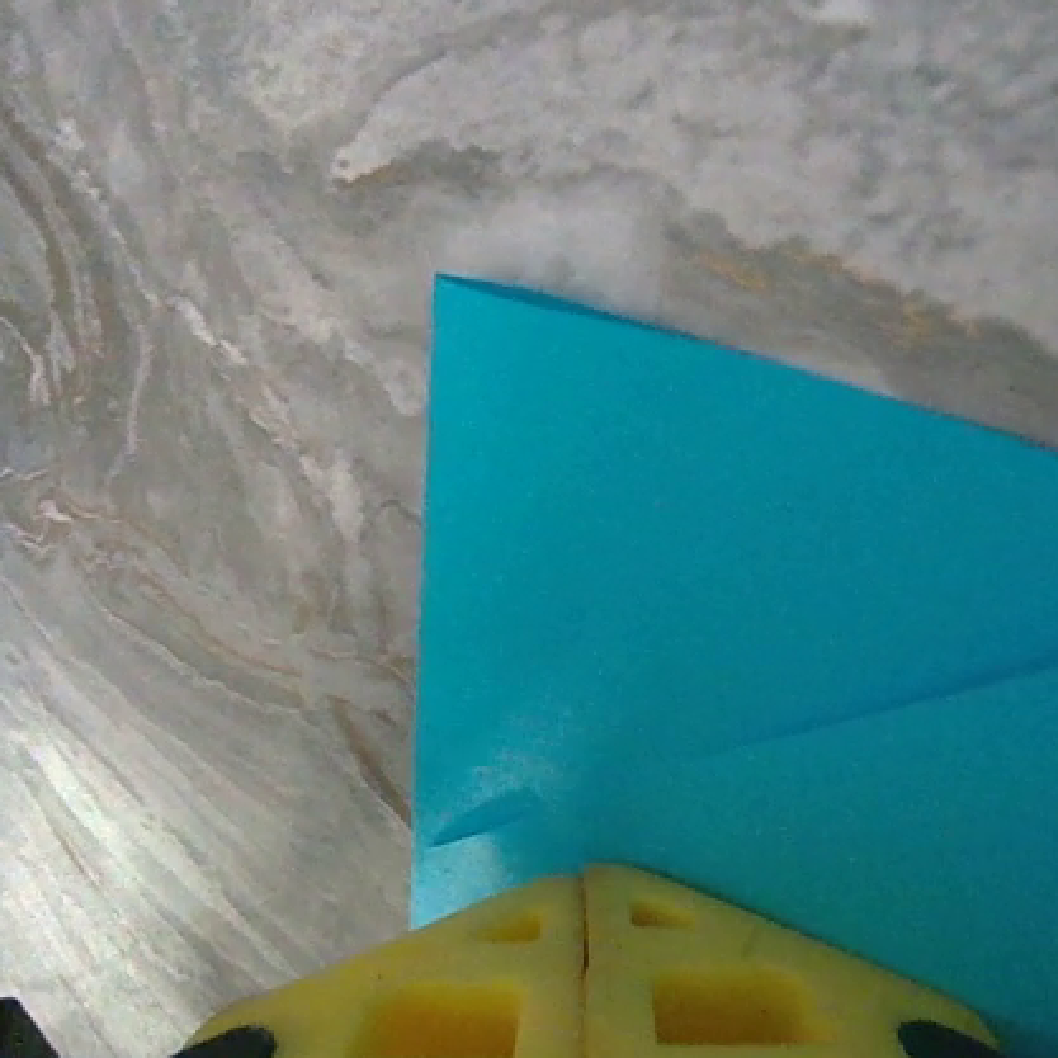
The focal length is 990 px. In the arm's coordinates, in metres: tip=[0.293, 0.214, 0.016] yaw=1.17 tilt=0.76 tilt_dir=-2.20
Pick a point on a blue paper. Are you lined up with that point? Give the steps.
Blue paper: pixel (772, 630)
Spot straight below the gripper: (603, 907)
Gap right in the picture ≈ 0.019 m
Gap up in the picture ≈ 0.034 m
Picture right, in the arm's axes = (cos(yaw), sin(yaw)) = (cos(1.17), sin(1.17)) = (0.390, 0.921)
Picture up, in the arm's axes = (-sin(yaw), cos(yaw)) = (-0.921, 0.390)
Move = gap right × picture right + gap up × picture up = 0.019 × (0.390, 0.921) + 0.034 × (-0.921, 0.390) = (-0.024, 0.031) m
New position = tip + move = (0.293, 0.214) + (-0.024, 0.031) = (0.269, 0.245) m
Length of the move = √((-0.024)² + 0.031²) = 0.039 m
Lined up (within 0.02 m)? 0.039 ≥ 0.02, so no
